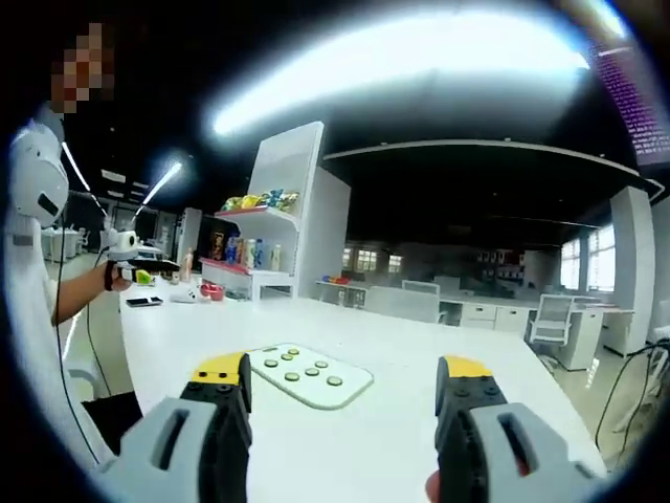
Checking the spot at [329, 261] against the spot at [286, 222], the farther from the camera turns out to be the spot at [329, 261].
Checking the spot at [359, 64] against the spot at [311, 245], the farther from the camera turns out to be the spot at [311, 245].
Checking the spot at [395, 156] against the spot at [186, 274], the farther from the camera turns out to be the spot at [395, 156].
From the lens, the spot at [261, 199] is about 1.3 m away.
